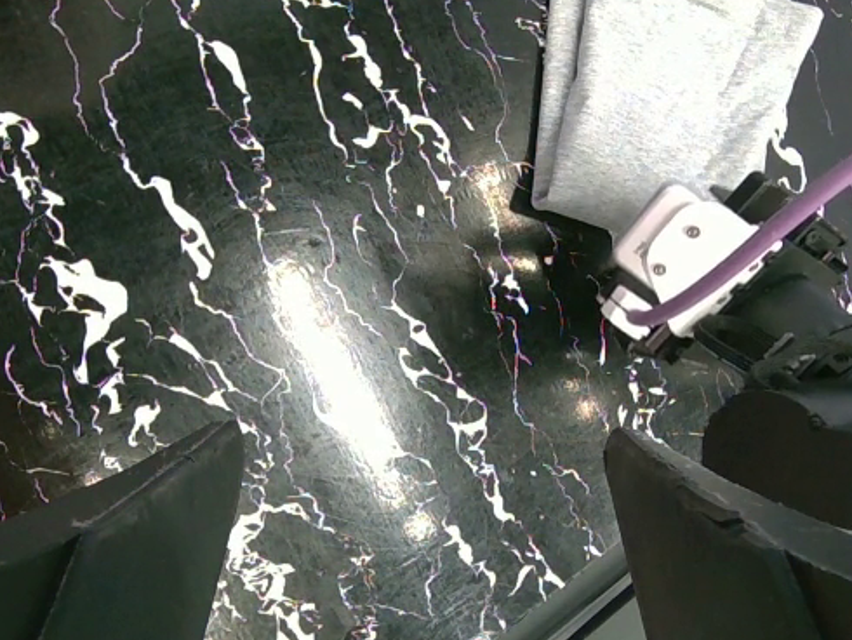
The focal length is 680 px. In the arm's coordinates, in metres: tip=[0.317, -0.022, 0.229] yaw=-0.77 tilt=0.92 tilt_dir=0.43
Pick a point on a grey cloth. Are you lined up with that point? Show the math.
Grey cloth: at (680, 39)
Going straight down, the gripper lands at: (246, 384)
Offset right in the picture ≈ 0.265 m
Offset up in the picture ≈ 0.217 m
Picture right, in the arm's axes = (cos(yaw), sin(yaw)) = (cos(-0.77), sin(-0.77)) = (0.718, -0.696)
Picture up, in the arm's axes = (-sin(yaw), cos(yaw)) = (0.696, 0.718)
Move = offset right × picture right + offset up × picture up = 0.265 × (0.718, -0.696) + 0.217 × (0.696, 0.718) = (0.341, -0.029) m
Target = tip + move = (0.317, -0.022) + (0.341, -0.029) = (0.658, -0.051) m
Distance to move = √(0.341² + (-0.029)²) = 0.342 m
Lined up (within 0.02 m)? 0.342 ≥ 0.02, so no
